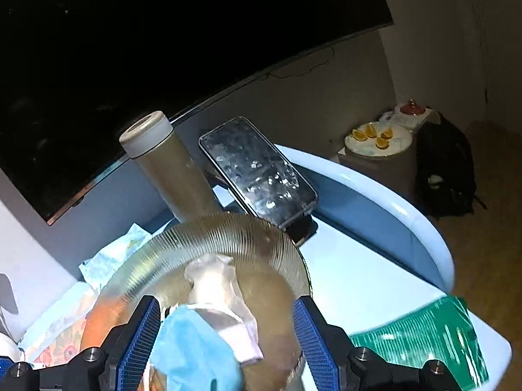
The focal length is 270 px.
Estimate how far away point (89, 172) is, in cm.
35.9
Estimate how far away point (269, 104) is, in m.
0.546
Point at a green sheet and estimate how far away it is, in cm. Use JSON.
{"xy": [430, 341], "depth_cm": 16.4}
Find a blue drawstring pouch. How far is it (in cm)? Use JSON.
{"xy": [200, 363], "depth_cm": 22.7}
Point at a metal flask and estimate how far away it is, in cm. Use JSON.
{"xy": [174, 168], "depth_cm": 33.9}
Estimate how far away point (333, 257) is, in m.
0.293
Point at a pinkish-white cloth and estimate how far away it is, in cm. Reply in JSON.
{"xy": [248, 341], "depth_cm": 24.9}
